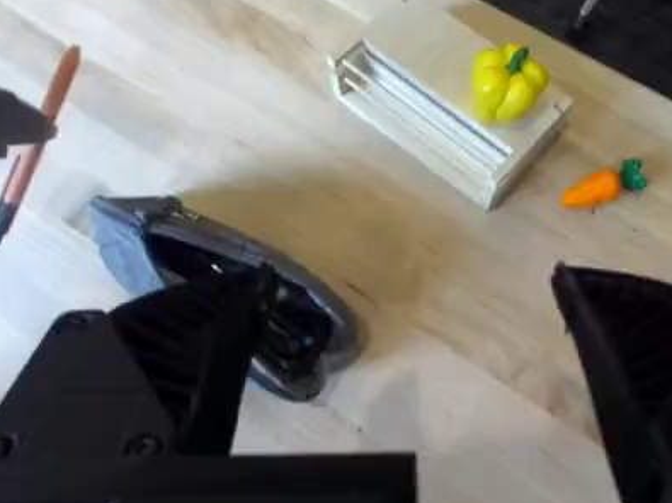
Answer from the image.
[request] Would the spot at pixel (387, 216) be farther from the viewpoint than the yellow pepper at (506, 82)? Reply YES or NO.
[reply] YES
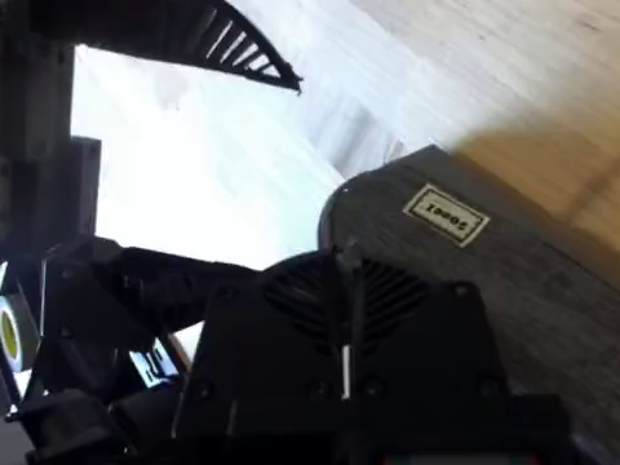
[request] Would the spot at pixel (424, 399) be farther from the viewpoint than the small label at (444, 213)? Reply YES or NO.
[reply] NO
